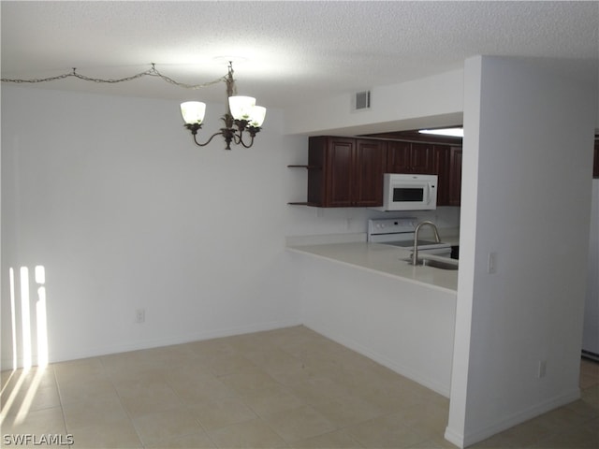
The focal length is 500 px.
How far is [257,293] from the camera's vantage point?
514 cm

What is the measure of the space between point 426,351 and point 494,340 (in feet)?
3.02

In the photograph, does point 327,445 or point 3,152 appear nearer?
point 327,445

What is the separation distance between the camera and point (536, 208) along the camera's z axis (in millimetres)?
3219

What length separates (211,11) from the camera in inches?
82.6

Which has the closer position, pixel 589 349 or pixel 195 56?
pixel 195 56

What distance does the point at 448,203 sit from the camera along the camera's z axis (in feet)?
19.2

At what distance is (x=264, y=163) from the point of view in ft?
16.6

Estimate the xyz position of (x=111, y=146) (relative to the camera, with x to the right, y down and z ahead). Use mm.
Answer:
(-1601, -667, 4305)

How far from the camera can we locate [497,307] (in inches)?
121

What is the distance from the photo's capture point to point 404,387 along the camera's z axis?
12.7ft

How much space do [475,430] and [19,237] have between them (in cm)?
361

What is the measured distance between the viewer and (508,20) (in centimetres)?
214

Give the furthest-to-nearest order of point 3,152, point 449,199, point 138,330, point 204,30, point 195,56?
point 449,199, point 138,330, point 3,152, point 195,56, point 204,30

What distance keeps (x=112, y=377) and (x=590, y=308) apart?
410 centimetres

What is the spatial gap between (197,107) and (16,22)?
87 cm

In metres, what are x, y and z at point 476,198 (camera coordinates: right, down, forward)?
(1.02, -0.15, 2.89)

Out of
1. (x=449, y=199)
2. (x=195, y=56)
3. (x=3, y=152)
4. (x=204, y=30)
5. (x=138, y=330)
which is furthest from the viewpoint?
(x=449, y=199)

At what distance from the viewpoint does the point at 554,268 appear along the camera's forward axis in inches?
133

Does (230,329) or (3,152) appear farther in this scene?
(230,329)

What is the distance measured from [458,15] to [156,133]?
121 inches

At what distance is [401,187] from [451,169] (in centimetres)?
84

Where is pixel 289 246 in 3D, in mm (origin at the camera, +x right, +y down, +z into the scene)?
(-102, 228, 5223)
